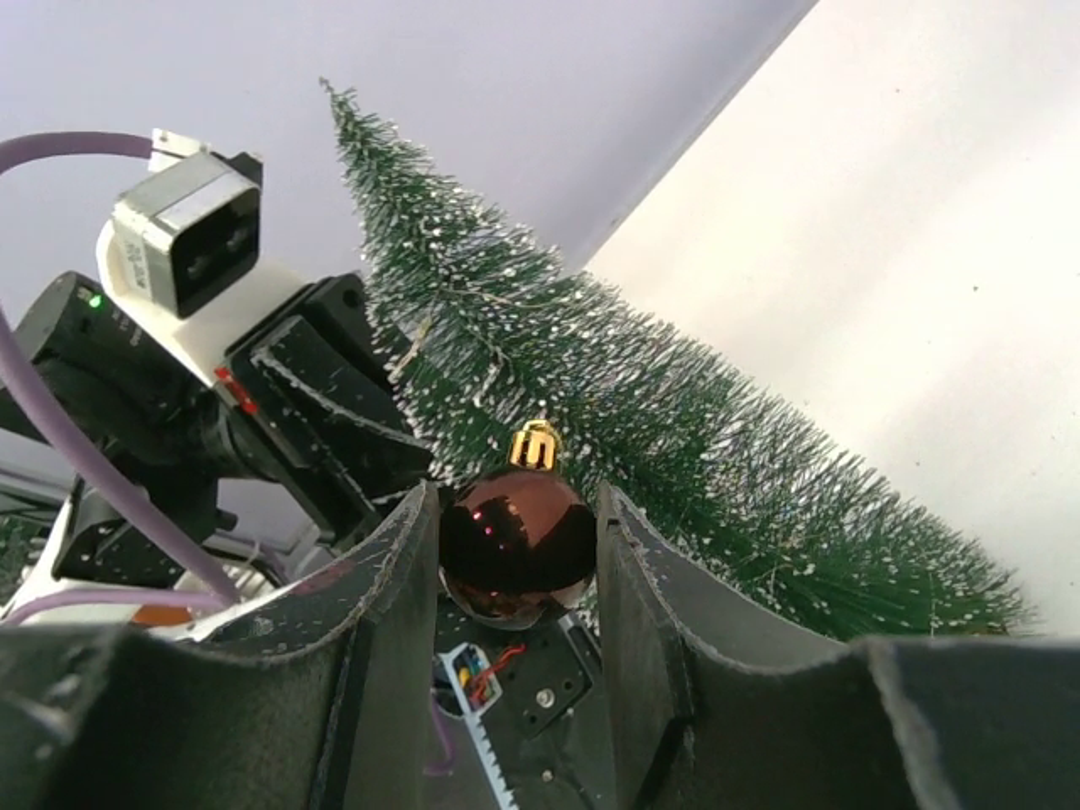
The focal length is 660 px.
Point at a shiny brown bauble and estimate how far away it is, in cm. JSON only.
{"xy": [513, 537], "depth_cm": 13.6}
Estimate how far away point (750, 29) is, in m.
0.690
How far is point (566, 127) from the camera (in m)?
0.671
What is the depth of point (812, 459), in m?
0.215
